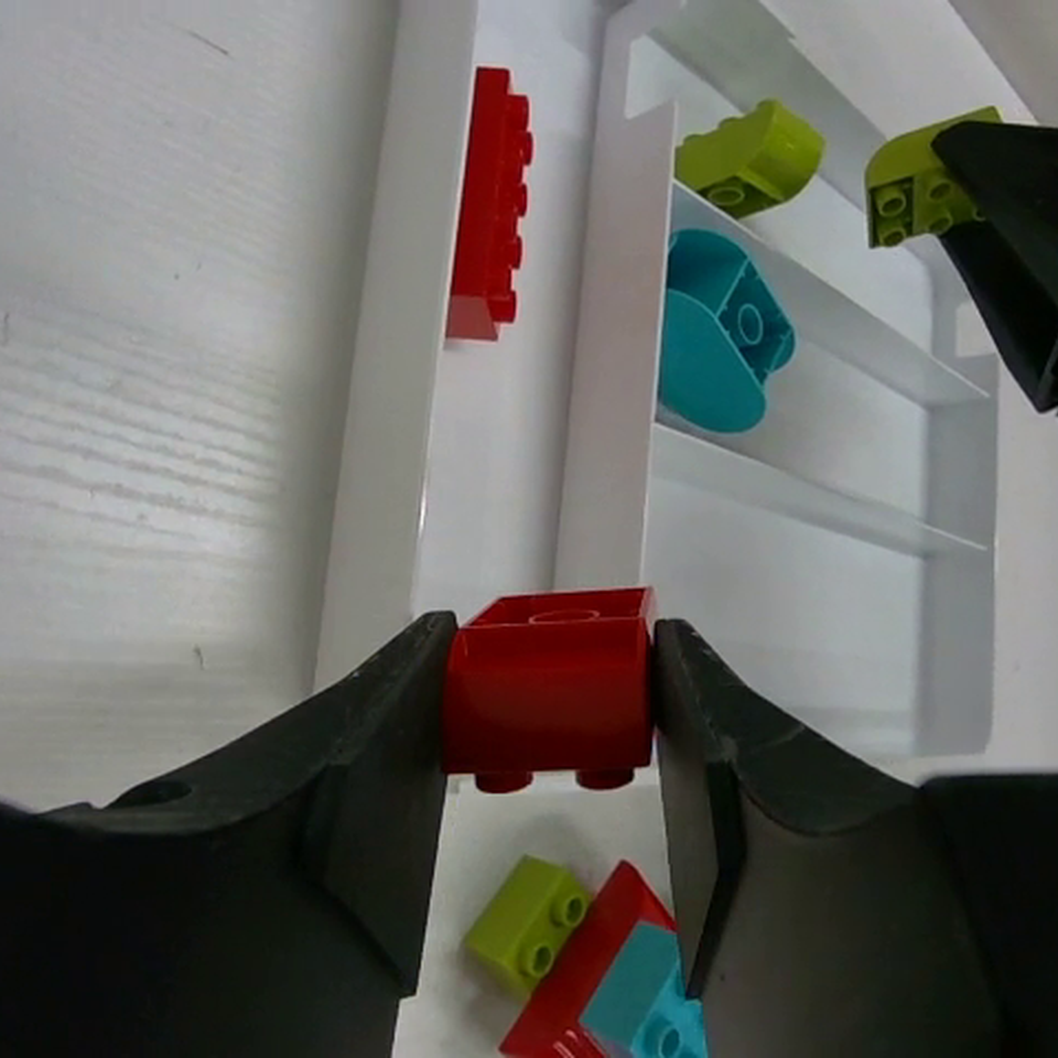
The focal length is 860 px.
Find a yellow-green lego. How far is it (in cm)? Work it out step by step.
Location: (913, 197)
Edge pixels: (919, 131), (950, 227)
Size in pixels = sqrt((950 - 919)^2 + (227 - 131)^2) = 101 px
True size: about 3.5 cm
Distance = focal length * true size / size in pixels = 860 * 3.5 / 101 = 29.8 cm
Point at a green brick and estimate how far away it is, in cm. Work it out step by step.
Location: (536, 909)
Edge pixels: (494, 971), (566, 871)
Size in pixels = sqrt((566 - 494)^2 + (971 - 871)^2) = 123 px
True size: about 3.3 cm
Distance = focal length * true size / size in pixels = 860 * 3.3 / 123 = 23.1 cm
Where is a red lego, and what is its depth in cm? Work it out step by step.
Location: (501, 144)
Edge pixels: (479, 338), (508, 70)
Size in pixels = sqrt((508 - 479)^2 + (338 - 70)^2) = 270 px
True size: about 6.9 cm
Distance = focal length * true size / size in pixels = 860 * 6.9 / 270 = 22.0 cm
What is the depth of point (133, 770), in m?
0.19
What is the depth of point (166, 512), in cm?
19.7
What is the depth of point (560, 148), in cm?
28.2
